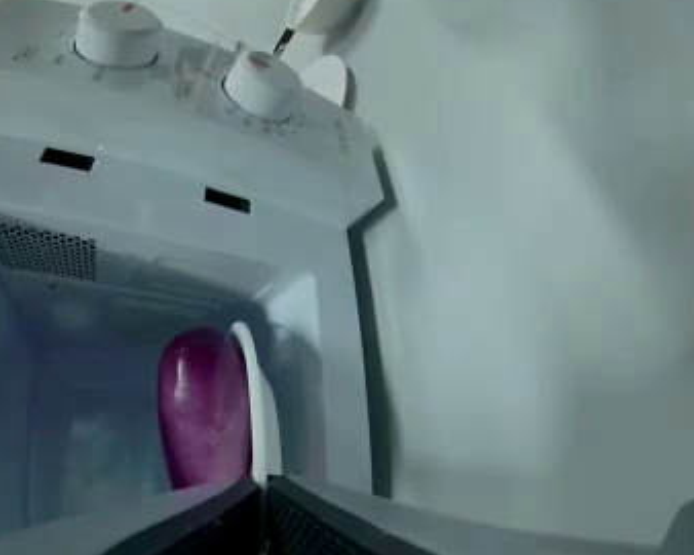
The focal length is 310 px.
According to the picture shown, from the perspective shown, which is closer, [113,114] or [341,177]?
[113,114]

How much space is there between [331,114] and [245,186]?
8.4cm

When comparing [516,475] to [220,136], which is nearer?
[516,475]

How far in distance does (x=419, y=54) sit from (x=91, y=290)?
0.905 ft

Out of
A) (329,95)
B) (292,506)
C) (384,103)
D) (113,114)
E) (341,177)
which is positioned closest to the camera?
(292,506)

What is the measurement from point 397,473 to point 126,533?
14.4 centimetres

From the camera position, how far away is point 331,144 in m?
0.181

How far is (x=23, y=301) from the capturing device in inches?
5.22

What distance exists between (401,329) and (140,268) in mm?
148

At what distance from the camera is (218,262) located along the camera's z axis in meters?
0.146

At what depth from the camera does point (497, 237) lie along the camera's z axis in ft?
0.494

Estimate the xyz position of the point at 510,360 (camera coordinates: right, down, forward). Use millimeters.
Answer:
(73, 34, 132)

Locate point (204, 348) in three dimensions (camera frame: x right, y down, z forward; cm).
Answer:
(-6.5, 3.2, 12.8)

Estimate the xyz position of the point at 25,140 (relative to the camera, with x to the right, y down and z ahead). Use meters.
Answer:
(-0.136, -0.070, 0.089)

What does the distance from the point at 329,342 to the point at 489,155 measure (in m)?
0.129

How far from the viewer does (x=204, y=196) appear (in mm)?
144

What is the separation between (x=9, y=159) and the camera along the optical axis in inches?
3.23

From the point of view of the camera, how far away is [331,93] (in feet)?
0.930

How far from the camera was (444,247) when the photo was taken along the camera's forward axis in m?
0.173

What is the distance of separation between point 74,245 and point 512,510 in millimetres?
228

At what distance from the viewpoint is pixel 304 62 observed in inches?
14.45

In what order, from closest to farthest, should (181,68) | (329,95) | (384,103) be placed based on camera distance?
1. (181,68)
2. (384,103)
3. (329,95)

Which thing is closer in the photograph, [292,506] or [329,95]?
[292,506]
